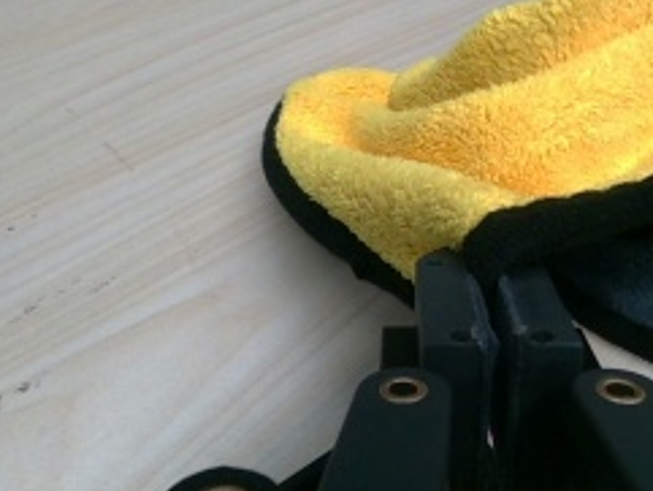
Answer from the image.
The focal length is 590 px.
- depth reading for point (x=79, y=362): 6.9 in
- point (x=472, y=218) depth value: 4.6 in
- distance from point (x=611, y=386) to the cloth seen at (x=605, y=104): 3.5 in
- measured depth of the cloth seen at (x=605, y=104): 5.3 in
